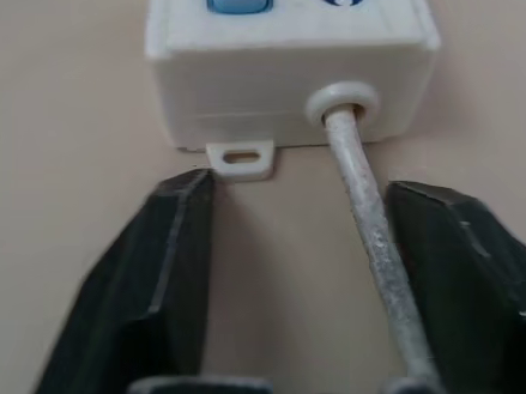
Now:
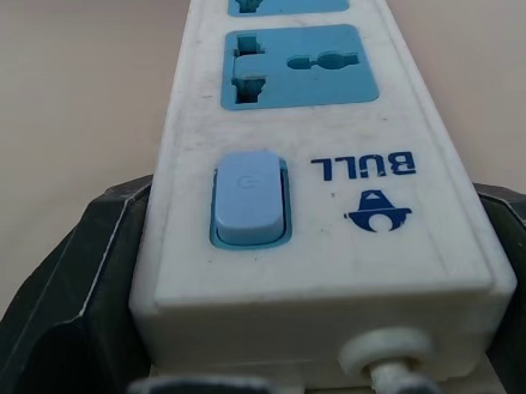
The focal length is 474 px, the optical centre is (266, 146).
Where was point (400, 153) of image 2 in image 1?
moved
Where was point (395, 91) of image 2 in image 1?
moved
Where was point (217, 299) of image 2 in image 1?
moved
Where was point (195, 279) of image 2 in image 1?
moved
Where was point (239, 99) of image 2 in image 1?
moved
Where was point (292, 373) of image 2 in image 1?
moved
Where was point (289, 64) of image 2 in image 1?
moved
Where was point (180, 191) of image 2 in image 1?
moved
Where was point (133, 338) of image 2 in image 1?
on the gripper
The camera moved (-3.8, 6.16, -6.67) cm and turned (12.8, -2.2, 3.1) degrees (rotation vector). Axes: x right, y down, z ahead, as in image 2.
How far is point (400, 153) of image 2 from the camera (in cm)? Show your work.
Same point in image 1: it moved, so can't triangulate
Depth ≈ 8.0 cm
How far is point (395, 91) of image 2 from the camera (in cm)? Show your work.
Same point in image 1: it moved, so can't triangulate
Depth ≈ 9.5 cm
